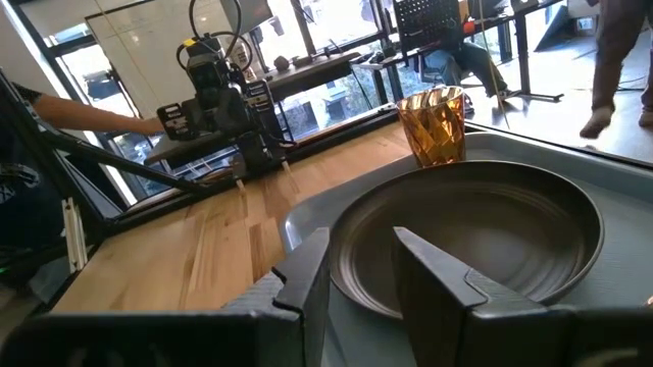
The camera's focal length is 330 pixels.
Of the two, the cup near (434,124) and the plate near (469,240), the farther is the cup.
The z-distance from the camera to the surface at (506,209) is 14.0 inches.
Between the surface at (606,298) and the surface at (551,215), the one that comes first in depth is the surface at (606,298).
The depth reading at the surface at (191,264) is 19.3 inches.
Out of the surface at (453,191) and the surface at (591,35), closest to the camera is the surface at (453,191).
